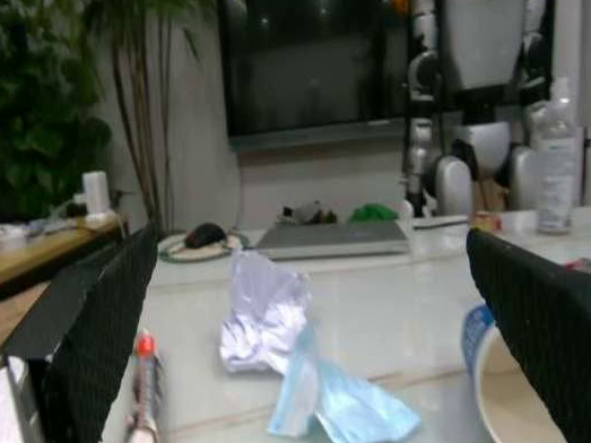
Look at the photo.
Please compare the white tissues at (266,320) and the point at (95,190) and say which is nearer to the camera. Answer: white tissues at (266,320)
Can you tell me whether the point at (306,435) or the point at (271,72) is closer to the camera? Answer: point at (306,435)
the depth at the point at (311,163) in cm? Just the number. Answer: 258
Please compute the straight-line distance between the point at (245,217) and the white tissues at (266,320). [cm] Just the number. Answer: 221
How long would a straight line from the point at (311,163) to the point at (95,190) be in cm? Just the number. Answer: 144
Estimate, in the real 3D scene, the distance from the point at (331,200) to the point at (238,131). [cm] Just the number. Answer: 74
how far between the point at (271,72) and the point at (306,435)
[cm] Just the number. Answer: 224
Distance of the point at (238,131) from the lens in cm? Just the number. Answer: 246
